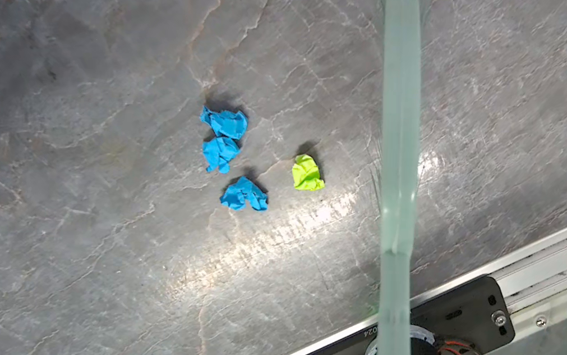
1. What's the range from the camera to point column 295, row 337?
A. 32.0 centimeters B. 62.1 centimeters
A
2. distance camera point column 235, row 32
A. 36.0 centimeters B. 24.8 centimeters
B
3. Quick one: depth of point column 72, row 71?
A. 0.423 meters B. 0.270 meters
B
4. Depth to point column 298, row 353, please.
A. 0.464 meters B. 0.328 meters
B
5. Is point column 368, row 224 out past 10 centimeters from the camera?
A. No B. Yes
B
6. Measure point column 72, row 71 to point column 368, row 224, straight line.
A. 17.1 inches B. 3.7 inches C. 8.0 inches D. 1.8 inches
C
